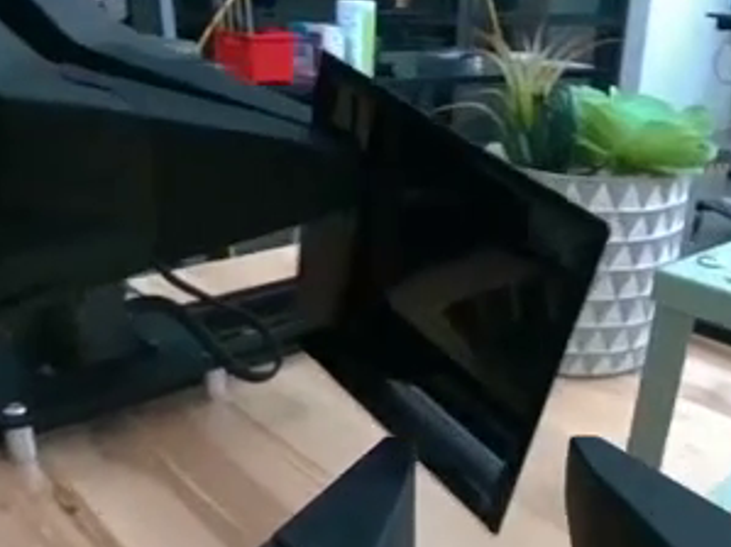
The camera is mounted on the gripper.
| more distant of the spot at x=587, y=42 / the spot at x=392, y=521 | spot at x=587, y=42 |
| nearer to lens (the spot at x=514, y=184 / the spot at x=426, y=15) | spot at x=514, y=184 |
| distance between the spot at x=587, y=42 and the spot at x=646, y=433 (inches) | 180.0 |
